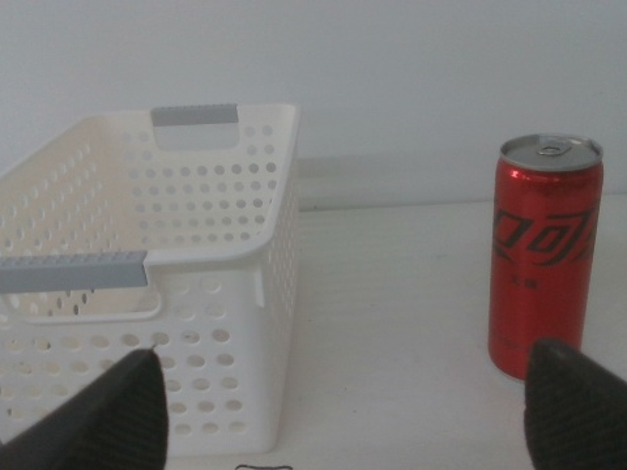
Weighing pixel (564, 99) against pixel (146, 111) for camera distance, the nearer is pixel (146, 111).
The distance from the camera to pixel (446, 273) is 503 millimeters.
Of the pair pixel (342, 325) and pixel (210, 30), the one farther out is pixel (210, 30).
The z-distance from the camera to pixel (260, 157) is 497 millimeters.
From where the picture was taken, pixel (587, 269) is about 329 millimeters away.
